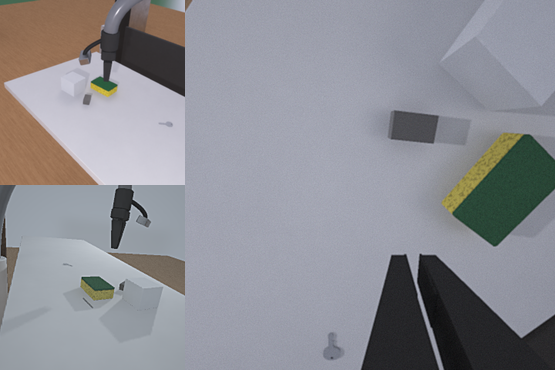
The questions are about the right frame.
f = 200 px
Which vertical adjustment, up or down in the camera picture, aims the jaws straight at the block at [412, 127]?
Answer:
up
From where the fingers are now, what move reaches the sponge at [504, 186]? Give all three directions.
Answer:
right 11.2cm, up 1.4cm, forward 9.8cm
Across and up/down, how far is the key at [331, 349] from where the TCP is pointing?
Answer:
left 7.9cm, down 24.0cm
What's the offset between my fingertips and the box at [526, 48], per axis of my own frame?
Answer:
right 8.5cm, up 12.3cm, forward 6.6cm
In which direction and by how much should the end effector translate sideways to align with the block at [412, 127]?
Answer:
right 1.9cm
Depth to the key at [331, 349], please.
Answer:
29.3cm
